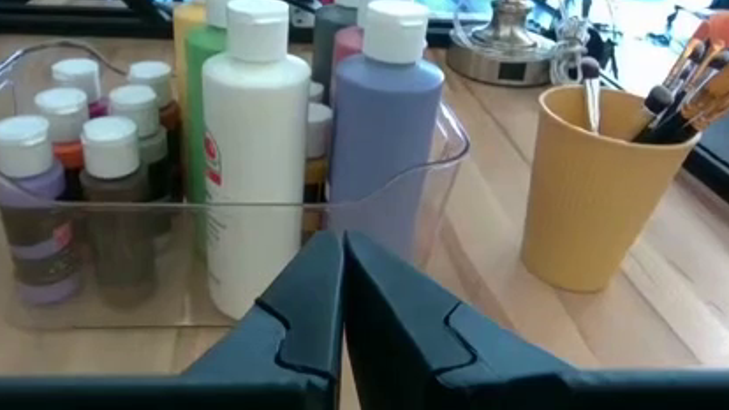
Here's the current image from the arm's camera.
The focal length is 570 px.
Prompt: what depth is the spot at pixel (x=319, y=197) at
(a) 0.305 m (b) 0.078 m (c) 0.154 m (d) 0.040 m
Response: a

Prompt: Can you see whether the spot at pixel (x=368, y=340) or the spot at pixel (x=361, y=25) is farther from the camera?
(a) the spot at pixel (x=368, y=340) (b) the spot at pixel (x=361, y=25)
Response: b

Prompt: What depth does the camera see the spot at pixel (x=478, y=125) at?
(a) 0.556 m (b) 0.883 m
Response: a

Prompt: How far is the spot at pixel (x=319, y=197) located from the spot at pixel (x=368, y=340)?
(a) 0.648 m (b) 0.378 m (c) 0.221 m
Response: c

Prompt: Which one is closer up, the spot at pixel (x=294, y=210) or the spot at pixel (x=337, y=250)?
(a) the spot at pixel (x=294, y=210) (b) the spot at pixel (x=337, y=250)
Response: b

Prompt: How far is the spot at pixel (x=213, y=11) located from the spot at pixel (x=337, y=250)?
(a) 0.433 m (b) 0.105 m (c) 0.214 m
Response: c

Prompt: How far from the camera would you say the spot at pixel (x=213, y=11) is?
(a) 0.550 m (b) 0.269 m (c) 1.126 m
Response: b

